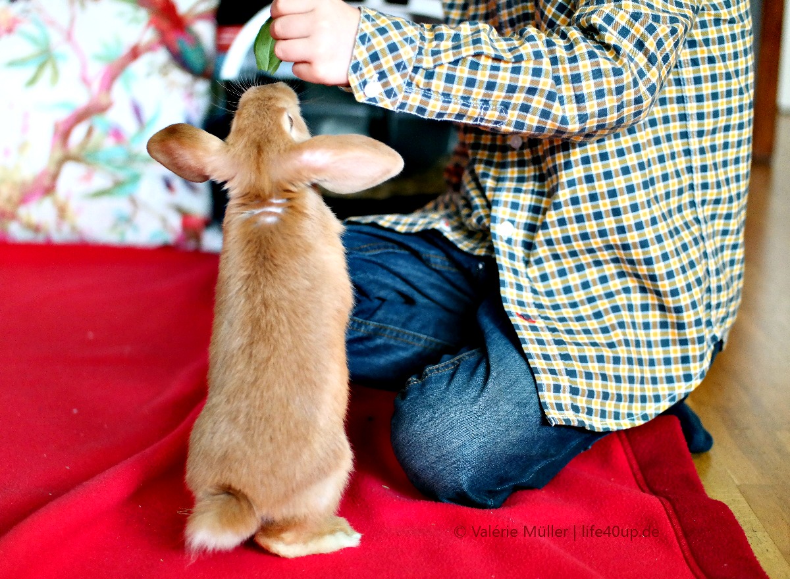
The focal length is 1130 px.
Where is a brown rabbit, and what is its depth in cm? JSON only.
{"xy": [274, 327], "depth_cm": 85.8}
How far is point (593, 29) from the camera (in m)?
0.938
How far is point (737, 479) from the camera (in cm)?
104.8
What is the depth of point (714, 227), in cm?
106.9
